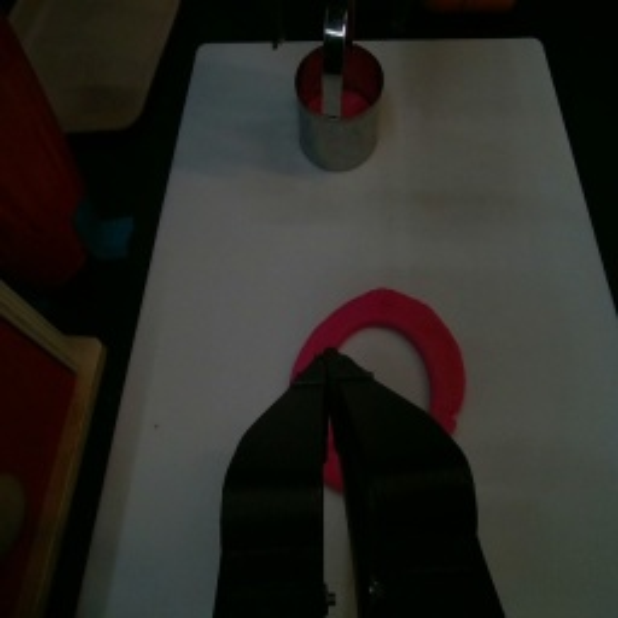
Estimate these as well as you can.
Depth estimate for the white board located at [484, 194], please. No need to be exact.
229 millimeters
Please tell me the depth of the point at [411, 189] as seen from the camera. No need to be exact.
232 millimeters
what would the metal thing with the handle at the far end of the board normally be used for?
it looks like a round cutter, normally used for cutting circles out of dough or clay.
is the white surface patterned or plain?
it's mostly plain, with just a tiny dark speck toward the left side.
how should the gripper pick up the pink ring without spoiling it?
pinch one side of the band gently, since it looks soft and could get squashed or torn.
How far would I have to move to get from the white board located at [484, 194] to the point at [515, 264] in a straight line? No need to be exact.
39 millimeters
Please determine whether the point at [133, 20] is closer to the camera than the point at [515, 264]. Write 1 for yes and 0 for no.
0
